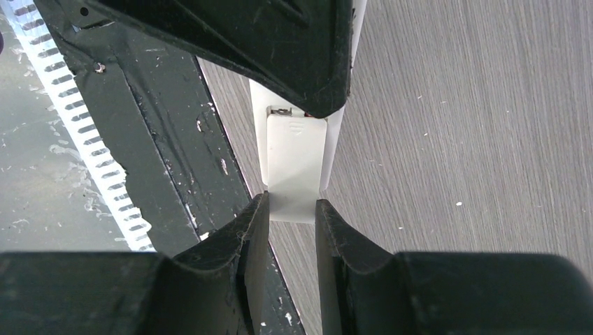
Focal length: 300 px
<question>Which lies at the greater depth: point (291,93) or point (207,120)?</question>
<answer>point (207,120)</answer>
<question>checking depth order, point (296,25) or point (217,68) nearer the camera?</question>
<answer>point (296,25)</answer>
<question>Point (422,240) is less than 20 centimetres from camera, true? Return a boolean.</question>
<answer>false</answer>
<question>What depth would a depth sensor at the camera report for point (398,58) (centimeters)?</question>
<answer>26.1</answer>
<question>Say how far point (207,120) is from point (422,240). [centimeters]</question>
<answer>24.0</answer>
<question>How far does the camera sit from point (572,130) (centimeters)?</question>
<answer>28.5</answer>
